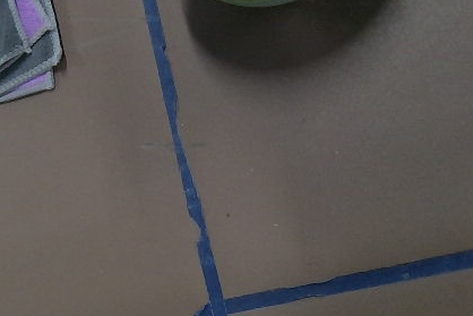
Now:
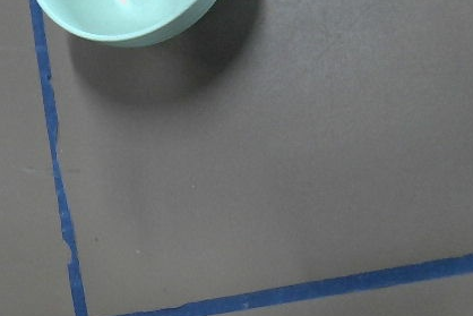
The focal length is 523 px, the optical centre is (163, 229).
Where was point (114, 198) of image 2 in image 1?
[246, 171]
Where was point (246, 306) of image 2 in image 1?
[404, 277]
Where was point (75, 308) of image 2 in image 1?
[207, 287]
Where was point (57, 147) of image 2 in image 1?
[177, 121]
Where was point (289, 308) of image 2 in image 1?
[455, 277]
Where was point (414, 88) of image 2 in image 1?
out of view
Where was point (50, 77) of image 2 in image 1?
[165, 48]
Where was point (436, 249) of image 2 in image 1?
out of view
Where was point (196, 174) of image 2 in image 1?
[339, 140]
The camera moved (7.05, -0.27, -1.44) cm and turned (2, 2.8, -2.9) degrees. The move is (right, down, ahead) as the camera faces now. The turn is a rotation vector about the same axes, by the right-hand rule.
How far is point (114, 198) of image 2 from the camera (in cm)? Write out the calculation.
In image 1: (246, 171)
Lens distortion: small
Without the rotation = (246, 171) rotated by (-2, -2.8, 2.9) degrees = (222, 193)
Parallax in x = 222 - 114 = 108 px
Pixels from centre = 222 - 163 = 59 px
Depth = (focal length * move right - pixels from centre * move ahead) / parallax = (523 * 7.05 - 59 * (-1.44)) / 108 = (3687.15 - (-84.96)) / 108 = 3772.11 / 108 = 34.9 cm
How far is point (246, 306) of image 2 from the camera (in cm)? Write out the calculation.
In image 1: (404, 277)
Lens distortion: small
Without the rotation = (404, 277) rotated by (-2, -2.8, 2.9) degrees = (371, 306)
Parallax in x = 371 - 246 = 125 px
Pixels from centre = 371 - 163 = 208 px
Depth = (focal length * move right - pixels from centre * move ahead) / parallax = (523 * 7.05 - 208 * (-1.44)) / 125 = (3687.15 - (-299.52)) / 125 = 3986.67 / 125 = 31.9 cm
